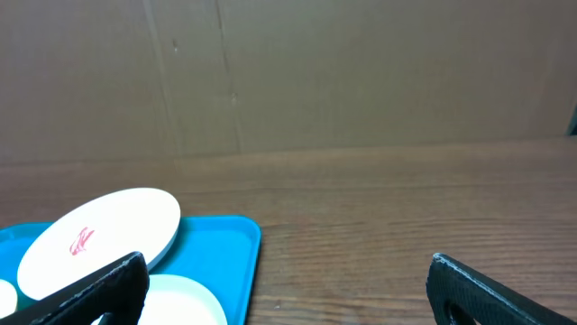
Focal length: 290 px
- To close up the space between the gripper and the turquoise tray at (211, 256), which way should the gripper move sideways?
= left
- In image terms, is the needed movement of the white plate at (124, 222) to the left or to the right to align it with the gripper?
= right
